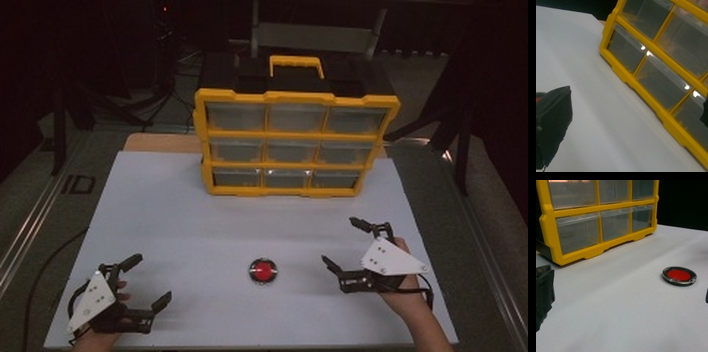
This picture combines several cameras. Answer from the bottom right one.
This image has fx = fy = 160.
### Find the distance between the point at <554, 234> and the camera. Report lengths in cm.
30.6 cm

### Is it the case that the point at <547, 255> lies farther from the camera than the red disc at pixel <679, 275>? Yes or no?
Yes

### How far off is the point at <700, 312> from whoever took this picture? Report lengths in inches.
8.6 in

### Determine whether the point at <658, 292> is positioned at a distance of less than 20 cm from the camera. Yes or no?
No

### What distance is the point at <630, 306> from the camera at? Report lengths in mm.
229 mm

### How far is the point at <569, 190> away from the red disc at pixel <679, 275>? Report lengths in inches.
10.9 in

